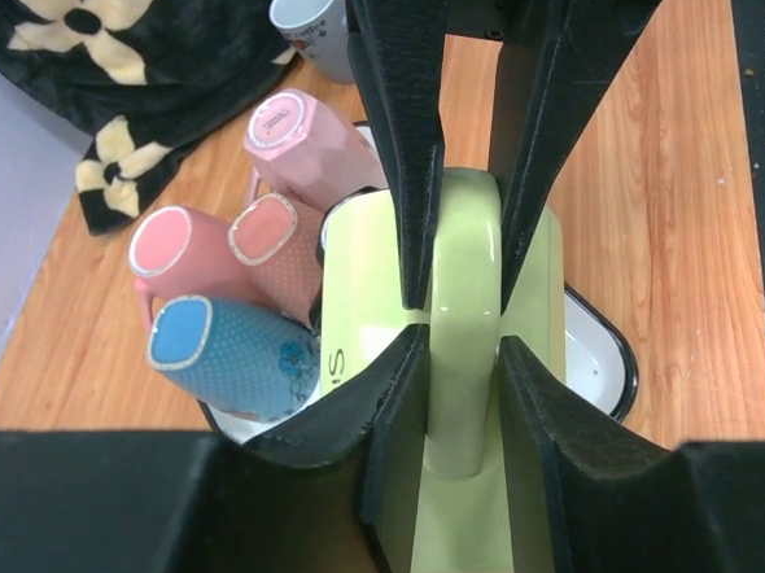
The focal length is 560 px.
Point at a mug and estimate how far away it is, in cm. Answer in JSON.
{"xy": [228, 350], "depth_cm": 35.8}
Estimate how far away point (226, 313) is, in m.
0.363
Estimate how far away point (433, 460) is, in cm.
13.5
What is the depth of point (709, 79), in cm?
42.5
